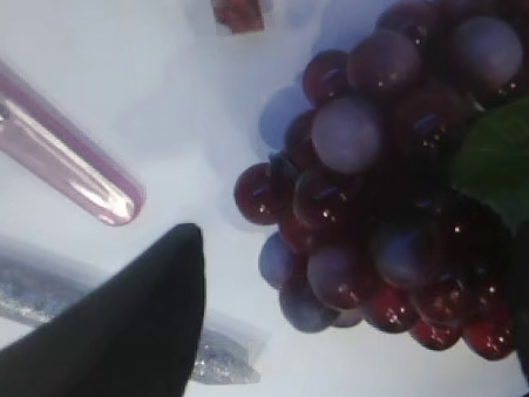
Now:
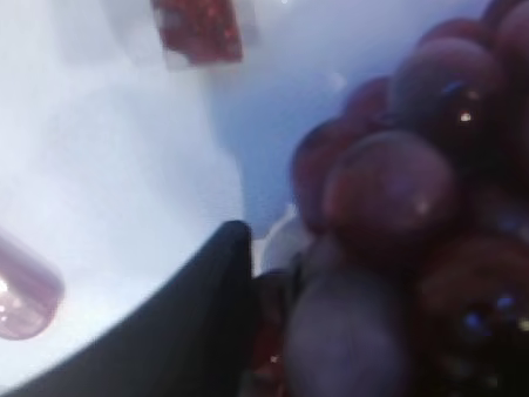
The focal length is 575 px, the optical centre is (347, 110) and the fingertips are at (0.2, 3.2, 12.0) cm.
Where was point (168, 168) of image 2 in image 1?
[217, 103]
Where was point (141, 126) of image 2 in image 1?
[200, 75]
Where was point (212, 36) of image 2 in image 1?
[246, 14]
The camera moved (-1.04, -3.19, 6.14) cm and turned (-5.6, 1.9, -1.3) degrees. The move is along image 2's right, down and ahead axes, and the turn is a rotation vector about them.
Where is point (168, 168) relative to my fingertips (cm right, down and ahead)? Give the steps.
In image 1: (217, 103)
Lens distortion: small
With the camera's turn undone = (217, 103) rotated by (5.6, -1.9, 1.3) degrees = (197, 43)
Disparity in y = 43 − 168 = -125 px
Pixels from centre = 43 − 110 = -67 px
Depth = (focal length × move down − pixels from centre × move ahead) ÷ disparity = (575 × (-3.19) − (-67) × 6.14) ÷ (-125) = (-1834.25 − (-411.38)) ÷ (-125) = -1422.87 ÷ (-125) = 11.4 cm
Right of the camera = (x − centre x) × depth ÷ focal length = (168 − 347) × 11.4 ÷ 575 = -3.5 cm
Down from the camera = (y − centre y) × depth ÷ focal length = (168 − 110) × 11.4 ÷ 575 = 1.1 cm
From the fingertips = (right, down, depth) − fingertips = (-3.5, 1.1, 11.4) − (0.2, 3.2, 12.0) = (-3.7, -2.1, -0.6) cm
Would the fingertips close on that exact spot? no
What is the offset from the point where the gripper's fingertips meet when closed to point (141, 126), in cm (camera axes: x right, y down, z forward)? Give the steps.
In image 1: (200, 75)
Lens distortion: small
With the camera's turn undone = (200, 75) rotated by (5.6, -1.9, 1.3) degrees = (179, 14)
Disparity in y = 14 − 126 = -112 px
Pixels from centre = 14 − 110 = -96 px
Depth = (focal length × move down − pixels from centre × move ahead) ÷ disparity = (575 × (-3.19) − (-96) × 6.14) ÷ (-112) = (-1834.25 − (-589.44)) ÷ (-112) = -1244.81 ÷ (-112) = 11.1 cm
Right of the camera = (x − centre x) × depth ÷ focal length = (141 − 347) × 11.1 ÷ 575 = -4.0 cm
Down from the camera = (y − centre y) × depth ÷ focal length = (126 − 110) × 11.1 ÷ 575 = 0.3 cm
From the fingertips = (right, down, depth) − fingertips = (-4.0, 0.3, 11.1) − (0.2, 3.2, 12.0) = (-4.2, -2.9, -0.9) cm
Would the fingertips close on that exact spot? no
